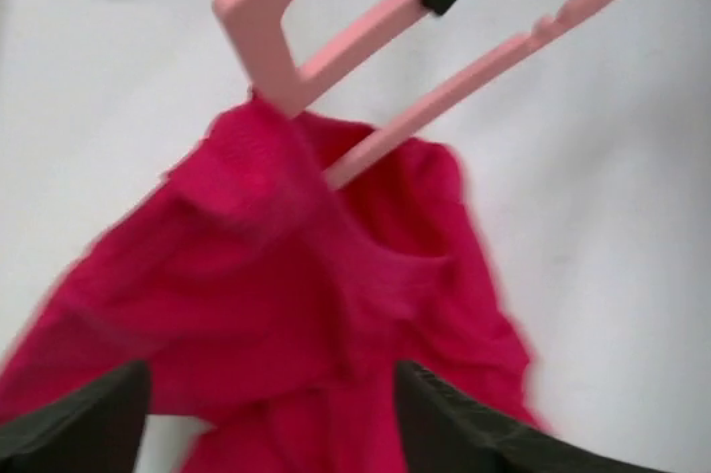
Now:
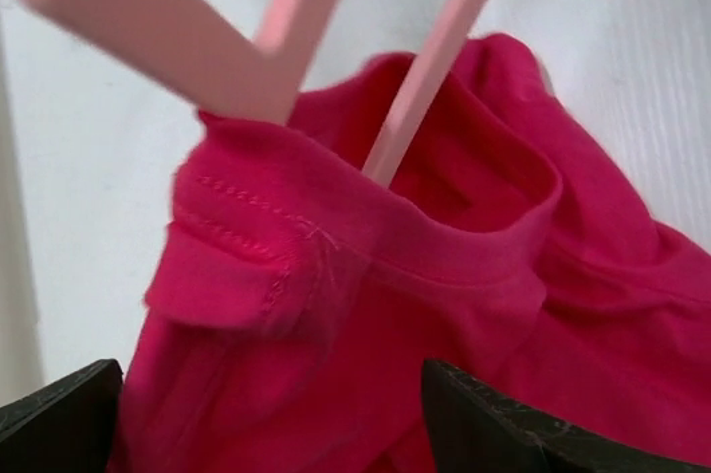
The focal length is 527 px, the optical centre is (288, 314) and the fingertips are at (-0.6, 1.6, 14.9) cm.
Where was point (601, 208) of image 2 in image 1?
[471, 290]
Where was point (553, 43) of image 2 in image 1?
[482, 173]
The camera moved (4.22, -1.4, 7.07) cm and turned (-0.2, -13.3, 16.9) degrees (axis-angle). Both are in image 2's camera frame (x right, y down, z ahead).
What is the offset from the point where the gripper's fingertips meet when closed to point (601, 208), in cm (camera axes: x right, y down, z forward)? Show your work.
Same point in image 1: (471, 290)
Lens distortion: small
Without the rotation = (471, 290) rotated by (0.2, 13.3, -16.9) degrees = (603, 208)
Shift in x = 603 - 601 = 2 px, too small to triangulate
Depth by eye ~ 23.8 cm
Right of the camera ~ 14.3 cm
Down from the camera ~ -4.9 cm
From the fingertips = (right, down, depth) - fingertips = (14.3, -4.9, 23.8) - (-0.6, 1.6, 14.9) = (14.9, -6.5, 8.9) cm
Between the fingers? no
